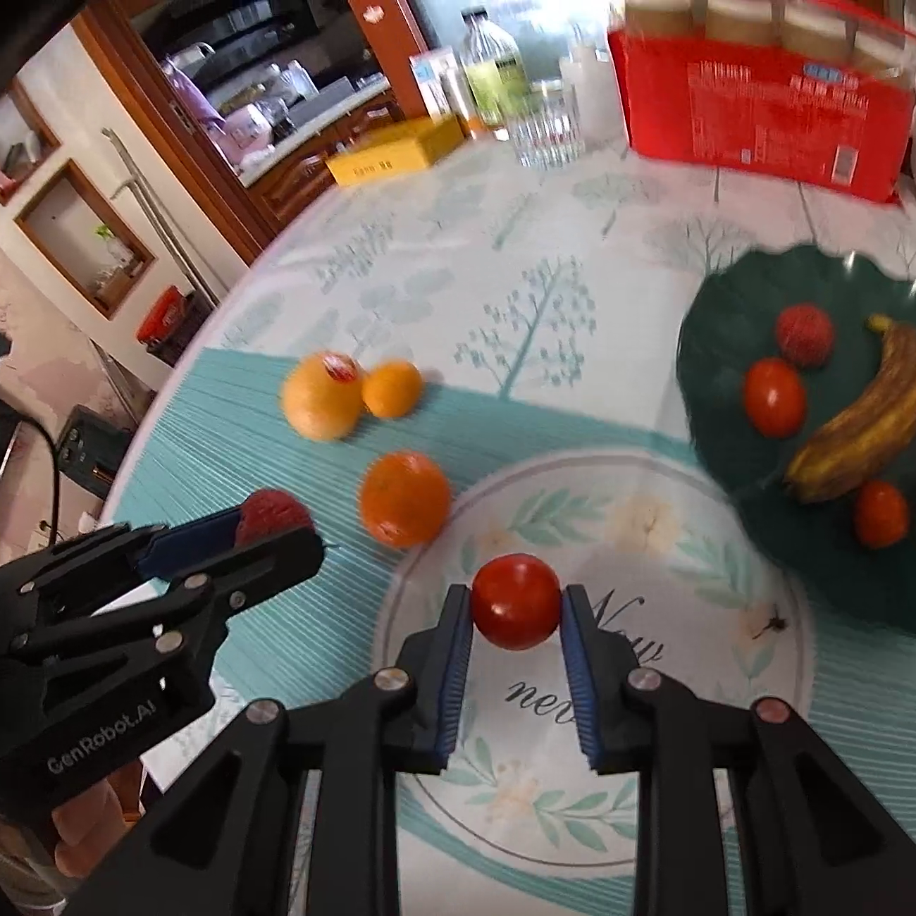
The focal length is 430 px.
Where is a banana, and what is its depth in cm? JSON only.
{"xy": [852, 447], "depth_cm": 14.1}
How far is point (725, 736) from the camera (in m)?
0.064
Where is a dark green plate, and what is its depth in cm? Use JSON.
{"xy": [817, 545], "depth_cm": 15.0}
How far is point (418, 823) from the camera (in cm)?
15.4
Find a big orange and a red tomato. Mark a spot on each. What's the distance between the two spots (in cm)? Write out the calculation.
Big orange: pixel (406, 491), depth ≈ 18.9 cm
Red tomato: pixel (515, 592), depth ≈ 11.5 cm
Difference in the image plane ≈ 5.6 cm
Depth difference = 18.9 - 11.5 = 7.4 cm
Distance = √(difference in the image plane² + depth difference²) = √(5.6² + 7.4²) = 9.3 cm
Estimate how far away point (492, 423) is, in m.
0.233
